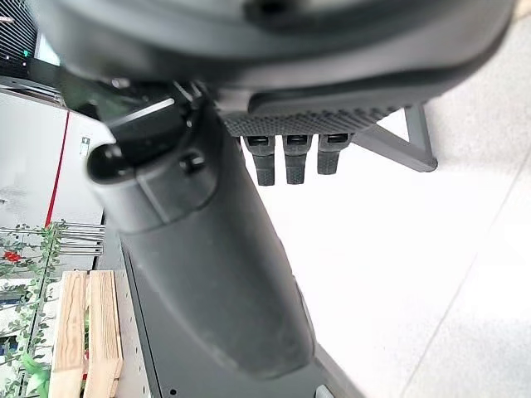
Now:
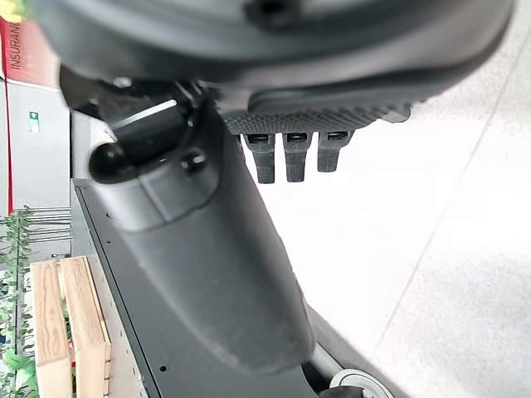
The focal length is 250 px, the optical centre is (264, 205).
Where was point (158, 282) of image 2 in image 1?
on the gripper
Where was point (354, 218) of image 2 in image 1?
[378, 261]
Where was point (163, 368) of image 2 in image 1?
[174, 392]
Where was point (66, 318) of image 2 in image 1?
[86, 329]
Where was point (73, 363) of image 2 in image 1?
[85, 375]
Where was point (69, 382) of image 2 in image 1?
[77, 395]
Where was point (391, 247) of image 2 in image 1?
[416, 295]
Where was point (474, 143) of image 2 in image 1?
[503, 197]
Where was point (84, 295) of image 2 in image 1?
[106, 308]
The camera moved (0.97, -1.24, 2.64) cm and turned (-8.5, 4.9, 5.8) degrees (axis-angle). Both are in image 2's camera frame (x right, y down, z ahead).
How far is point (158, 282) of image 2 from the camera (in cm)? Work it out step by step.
Match in image 1: it moves with the camera, so can't triangulate
Depth by eye ≈ 6.1 cm
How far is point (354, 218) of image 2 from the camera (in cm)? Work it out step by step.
Match in image 1: (378, 261)
Lens distortion: small
With the camera's turn undone = (378, 261) rotated by (8.5, -4.9, -5.8) degrees = (354, 212)
Disparity in y = 212 - 218 = -6 px, too small to triangulate
Depth by eye ≈ 52.0 cm
